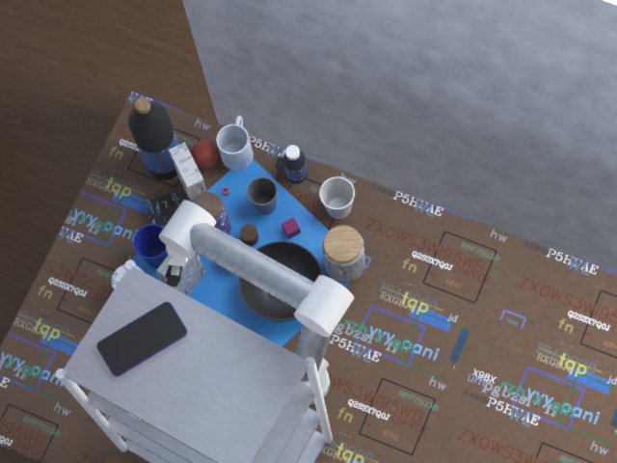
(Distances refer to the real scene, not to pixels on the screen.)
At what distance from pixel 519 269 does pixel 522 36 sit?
0.520m

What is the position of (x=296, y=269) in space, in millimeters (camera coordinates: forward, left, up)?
(3274, 26, -83)

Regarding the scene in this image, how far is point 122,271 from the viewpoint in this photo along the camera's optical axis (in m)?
3.203

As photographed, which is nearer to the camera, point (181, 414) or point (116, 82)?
point (181, 414)

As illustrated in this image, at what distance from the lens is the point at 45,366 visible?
324.9 centimetres

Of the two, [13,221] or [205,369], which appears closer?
[205,369]

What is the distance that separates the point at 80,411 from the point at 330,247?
25.34 inches

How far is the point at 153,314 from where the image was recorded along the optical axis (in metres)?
2.621

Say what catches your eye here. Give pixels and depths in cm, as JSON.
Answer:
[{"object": "cup", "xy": [150, 245], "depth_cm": 331.1}, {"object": "mug", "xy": [234, 146], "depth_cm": 339.4}]

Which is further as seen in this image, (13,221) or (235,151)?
(13,221)

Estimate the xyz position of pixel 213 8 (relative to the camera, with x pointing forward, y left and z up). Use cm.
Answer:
(357.0, 22.7, 53.3)

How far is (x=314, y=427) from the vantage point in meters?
2.946

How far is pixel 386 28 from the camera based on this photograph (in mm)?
3289

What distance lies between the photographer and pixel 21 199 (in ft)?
14.055

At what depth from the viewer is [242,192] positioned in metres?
3.358

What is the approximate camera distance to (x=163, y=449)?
2950 mm

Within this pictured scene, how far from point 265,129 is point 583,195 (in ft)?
3.141

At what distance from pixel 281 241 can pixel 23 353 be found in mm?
614
